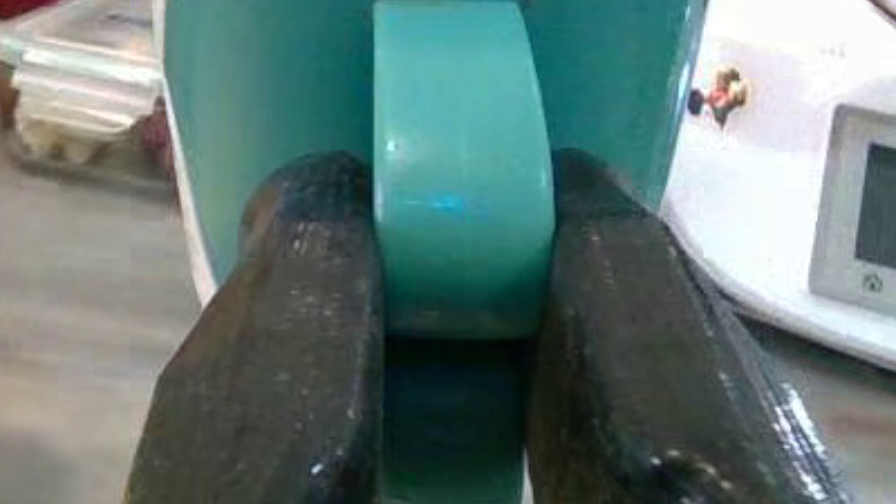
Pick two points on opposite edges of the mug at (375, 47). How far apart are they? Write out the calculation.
Real size: about 7.0 cm
Edges: (163, 35), (691, 66)
Apparent size = sqrt((691 - 163)^2 + (66 - 35)^2) = 529 px
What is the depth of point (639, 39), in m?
0.106
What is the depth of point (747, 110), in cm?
38.7
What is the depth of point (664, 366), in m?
0.060
